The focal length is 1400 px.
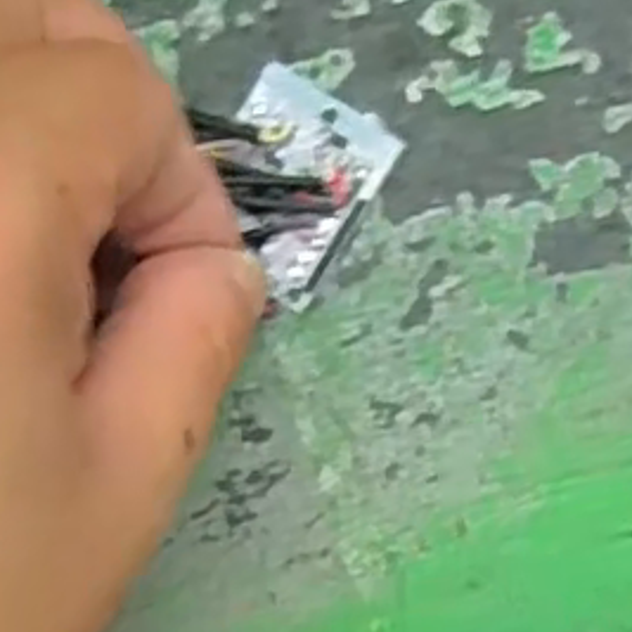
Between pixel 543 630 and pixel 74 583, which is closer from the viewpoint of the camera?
pixel 74 583

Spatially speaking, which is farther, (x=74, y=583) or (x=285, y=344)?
(x=285, y=344)

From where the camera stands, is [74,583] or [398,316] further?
[398,316]

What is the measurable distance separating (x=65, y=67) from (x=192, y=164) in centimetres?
3.3

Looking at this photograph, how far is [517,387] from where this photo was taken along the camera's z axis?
22.9 cm

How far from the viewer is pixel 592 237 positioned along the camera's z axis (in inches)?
8.98

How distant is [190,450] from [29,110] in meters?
0.050

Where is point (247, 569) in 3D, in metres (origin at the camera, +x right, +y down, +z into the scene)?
(-0.011, 0.042, 0.227)

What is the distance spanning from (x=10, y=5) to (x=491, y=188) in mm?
83

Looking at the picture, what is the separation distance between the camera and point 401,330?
8.98 inches

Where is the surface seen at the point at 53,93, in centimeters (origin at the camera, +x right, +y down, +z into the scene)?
(-3.0, -2.6, 16.5)

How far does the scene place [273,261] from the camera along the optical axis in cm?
22.4

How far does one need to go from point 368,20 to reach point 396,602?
0.310 feet

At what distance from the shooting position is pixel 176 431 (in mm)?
181

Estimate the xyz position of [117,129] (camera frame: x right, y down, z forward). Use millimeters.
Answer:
(-24, -22, 169)

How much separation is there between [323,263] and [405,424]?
0.097 feet

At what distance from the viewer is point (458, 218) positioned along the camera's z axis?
0.748ft

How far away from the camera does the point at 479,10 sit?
22.7 cm

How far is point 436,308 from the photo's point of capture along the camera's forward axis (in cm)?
22.8

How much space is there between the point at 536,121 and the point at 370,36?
30 mm

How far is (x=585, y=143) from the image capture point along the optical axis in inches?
8.99
